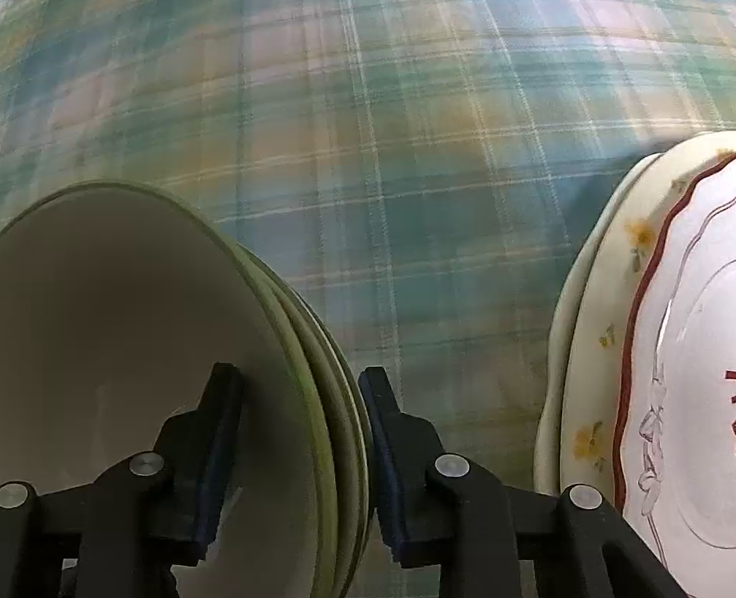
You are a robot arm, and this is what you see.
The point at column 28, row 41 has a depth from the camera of 24 centimetres.
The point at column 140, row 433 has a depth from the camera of 12 centimetres.
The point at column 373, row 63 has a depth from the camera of 20 centimetres.
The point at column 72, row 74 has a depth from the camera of 22 centimetres.
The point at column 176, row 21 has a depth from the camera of 22 centimetres.
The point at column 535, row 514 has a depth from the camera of 7 centimetres.
